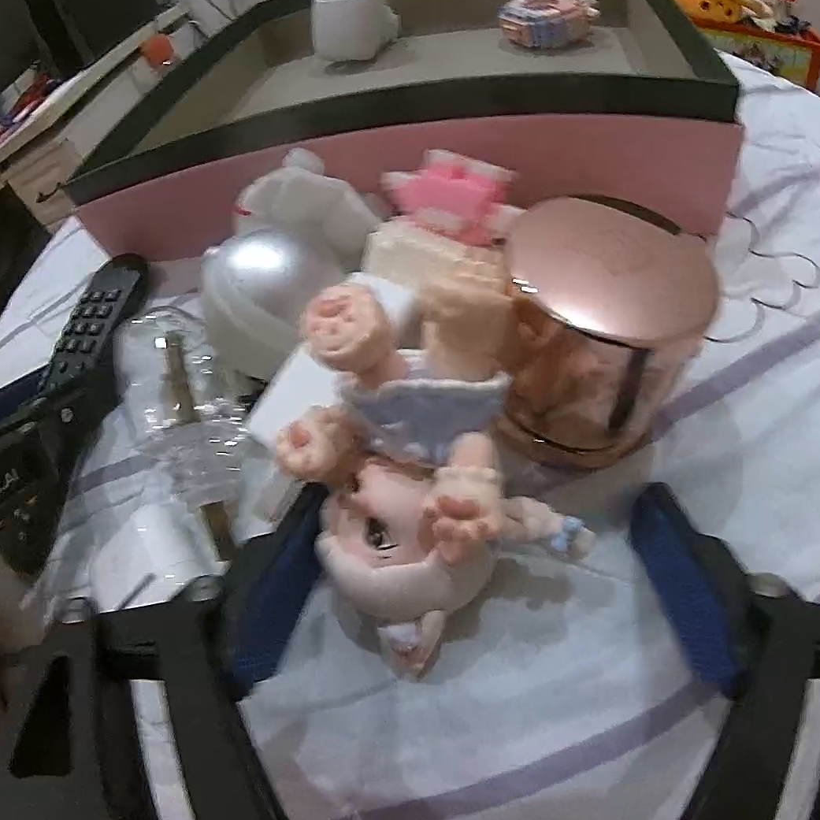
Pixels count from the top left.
How far does the camera sit from the rose-gold round tin at (x=615, y=293)?
1) 5 centimeters 2) 9 centimeters 3) 16 centimeters 4) 3 centimeters
2)
What's the grasp width for the rose-gold round tin at (x=615, y=293)?
1) 3 centimeters 2) 2 centimeters
1)
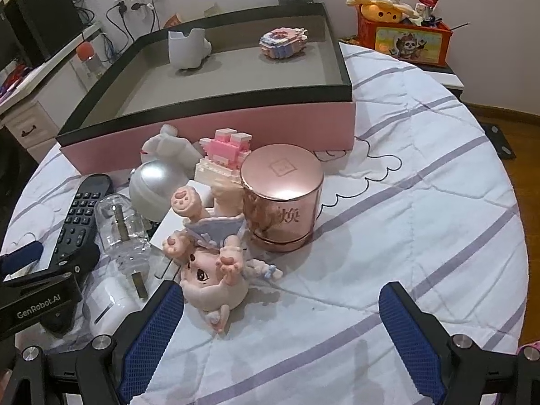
How far does the camera sit from the orange toy box at (x=419, y=45)?
1) 43 centimeters 2) 136 centimeters 3) 243 centimeters 4) 76 centimeters
4)
